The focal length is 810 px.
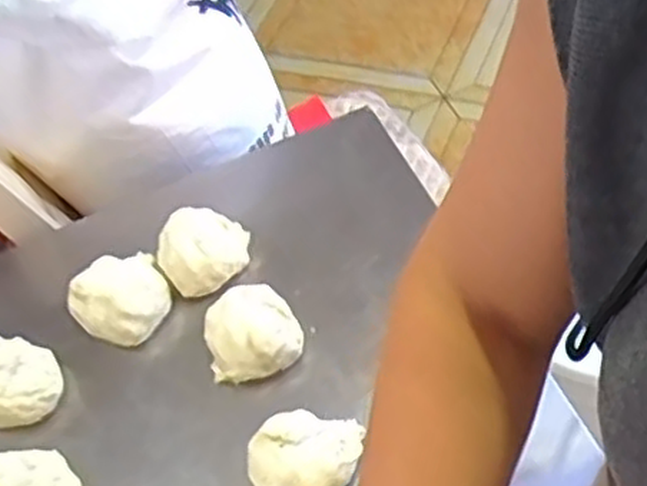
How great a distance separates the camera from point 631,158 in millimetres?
255

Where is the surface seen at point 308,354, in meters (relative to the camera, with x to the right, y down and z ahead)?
(-0.010, 0.088, 0.643)

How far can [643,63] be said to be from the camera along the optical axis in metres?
0.231

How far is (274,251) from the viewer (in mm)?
711

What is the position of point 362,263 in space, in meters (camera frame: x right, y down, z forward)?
(0.034, 0.017, 0.673)

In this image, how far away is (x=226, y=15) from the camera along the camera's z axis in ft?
2.882

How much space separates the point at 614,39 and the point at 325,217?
0.500 metres

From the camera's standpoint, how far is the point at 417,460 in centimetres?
36.5

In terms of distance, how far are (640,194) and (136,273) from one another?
495 mm

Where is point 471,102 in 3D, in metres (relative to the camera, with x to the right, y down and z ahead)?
(0.352, -0.326, 1.939)

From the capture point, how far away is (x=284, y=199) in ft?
2.436

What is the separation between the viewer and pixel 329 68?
2.057m

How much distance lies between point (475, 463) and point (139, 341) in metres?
0.365

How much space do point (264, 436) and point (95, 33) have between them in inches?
14.79

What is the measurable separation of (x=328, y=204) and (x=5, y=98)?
0.971 ft

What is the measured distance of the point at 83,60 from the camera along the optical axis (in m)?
0.745

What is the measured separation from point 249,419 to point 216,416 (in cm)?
2.5

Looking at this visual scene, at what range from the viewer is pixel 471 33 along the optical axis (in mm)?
2104
